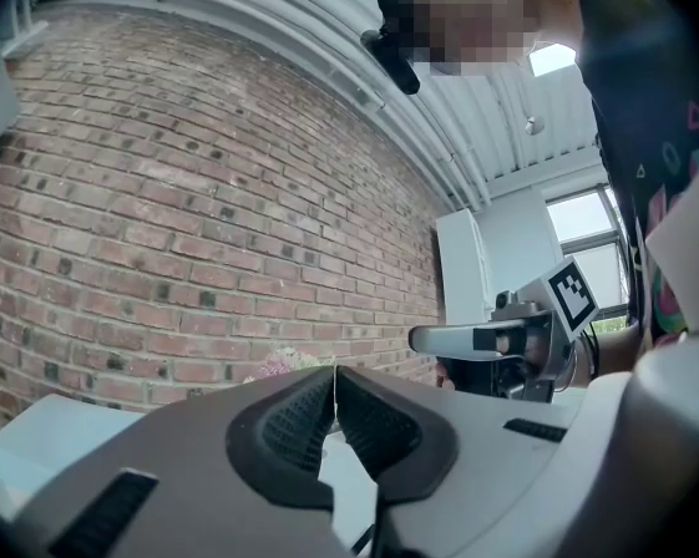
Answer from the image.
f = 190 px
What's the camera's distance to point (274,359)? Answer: 30.3cm
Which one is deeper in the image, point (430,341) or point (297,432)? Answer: Point (430,341)
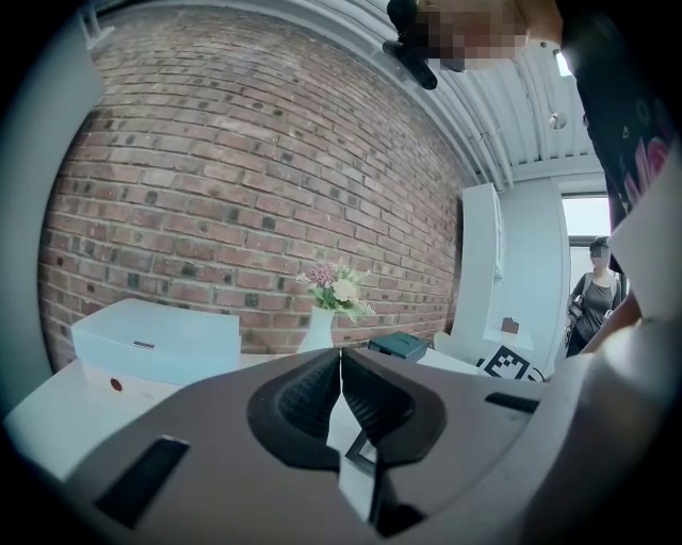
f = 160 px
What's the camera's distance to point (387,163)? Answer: 72.5cm
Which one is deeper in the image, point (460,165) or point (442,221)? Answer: Point (460,165)
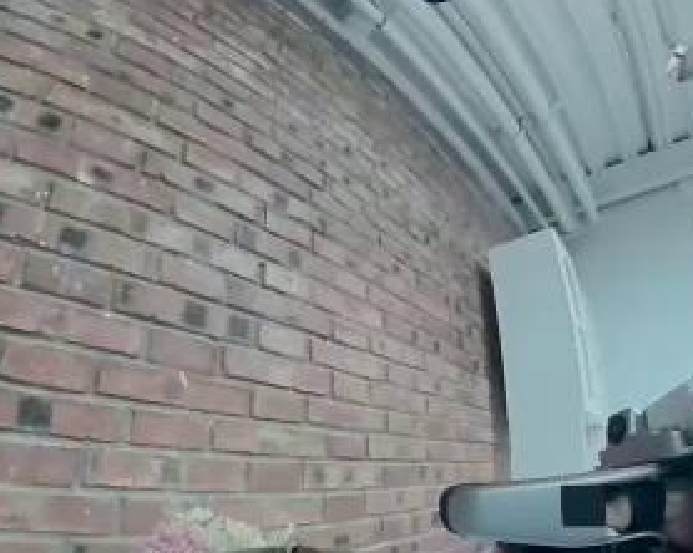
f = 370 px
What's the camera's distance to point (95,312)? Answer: 43.9cm
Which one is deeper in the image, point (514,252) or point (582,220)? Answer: Point (582,220)
